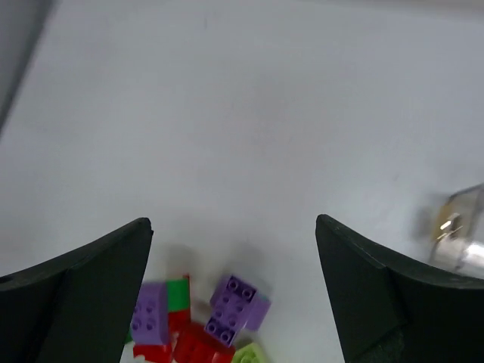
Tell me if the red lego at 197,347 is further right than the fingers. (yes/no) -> No
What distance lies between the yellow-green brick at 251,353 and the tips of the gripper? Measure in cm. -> 24.1 centimetres
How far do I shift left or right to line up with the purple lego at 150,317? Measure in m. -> Left by 0.088 metres
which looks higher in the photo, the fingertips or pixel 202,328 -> The fingertips
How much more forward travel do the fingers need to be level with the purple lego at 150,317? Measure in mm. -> 7 millimetres
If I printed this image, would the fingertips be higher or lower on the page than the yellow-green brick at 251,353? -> Higher
